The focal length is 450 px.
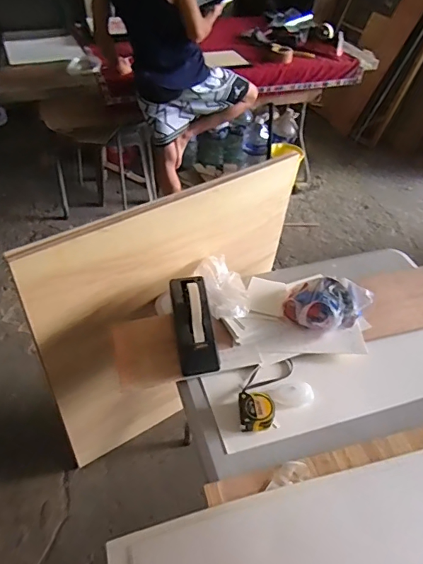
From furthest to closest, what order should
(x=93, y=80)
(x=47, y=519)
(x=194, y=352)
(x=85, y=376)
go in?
1. (x=93, y=80)
2. (x=47, y=519)
3. (x=85, y=376)
4. (x=194, y=352)

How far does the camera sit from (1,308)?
6.578 feet

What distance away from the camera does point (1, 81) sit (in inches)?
76.31

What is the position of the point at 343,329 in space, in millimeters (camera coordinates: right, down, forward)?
(289, 103, 985)

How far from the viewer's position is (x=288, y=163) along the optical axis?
1.07 meters

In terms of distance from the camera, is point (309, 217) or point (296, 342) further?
point (309, 217)

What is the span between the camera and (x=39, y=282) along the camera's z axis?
2.734 ft

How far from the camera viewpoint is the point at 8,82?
1.96 m

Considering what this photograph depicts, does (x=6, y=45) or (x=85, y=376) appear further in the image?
(x=6, y=45)

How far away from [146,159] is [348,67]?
1.15m

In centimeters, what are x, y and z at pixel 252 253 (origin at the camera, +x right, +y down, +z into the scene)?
(11.5, -8.0, 124.9)

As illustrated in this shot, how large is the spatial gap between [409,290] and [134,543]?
0.83 metres

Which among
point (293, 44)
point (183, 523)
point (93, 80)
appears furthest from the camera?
point (293, 44)

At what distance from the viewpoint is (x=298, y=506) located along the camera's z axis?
27.78 inches

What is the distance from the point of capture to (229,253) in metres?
1.17

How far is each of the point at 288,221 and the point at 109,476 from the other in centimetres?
163.8

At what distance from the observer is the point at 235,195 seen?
102.4cm

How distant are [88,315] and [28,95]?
1410mm

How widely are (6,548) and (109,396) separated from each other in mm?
584

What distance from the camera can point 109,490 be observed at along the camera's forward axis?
1.44 m

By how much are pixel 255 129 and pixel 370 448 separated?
2269mm

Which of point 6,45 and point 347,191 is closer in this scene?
point 6,45

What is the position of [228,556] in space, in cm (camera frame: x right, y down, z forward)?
(2.6, 40.9, 67.0)
